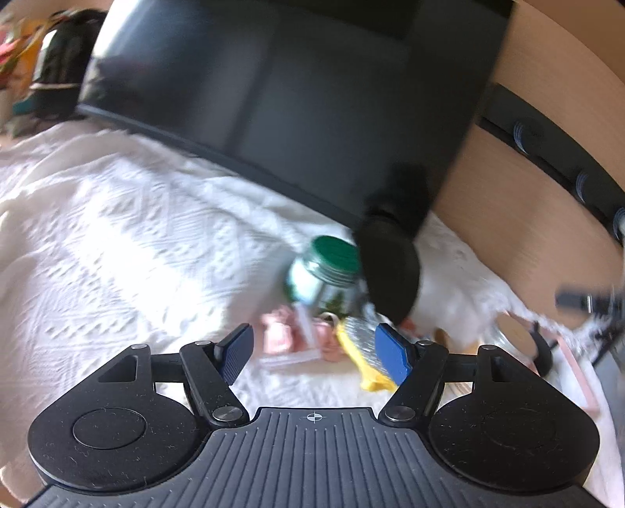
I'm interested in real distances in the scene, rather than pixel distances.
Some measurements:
Question: need distance pixel x=65, y=313 to pixel x=306, y=280
Answer: 24.6 centimetres

Question: If I'm looking through this camera, how far away is pixel x=306, y=280?
Answer: 29.9 centimetres

Question: What's the distance to pixel x=335, y=229 from the camera position?
Answer: 41.3 centimetres

Question: closest to cam between pixel x=65, y=313 and pixel x=478, y=198?
Answer: pixel x=65, y=313

Question: Pick the nearer of pixel x=392, y=127 and pixel x=97, y=228.
Answer: pixel x=97, y=228

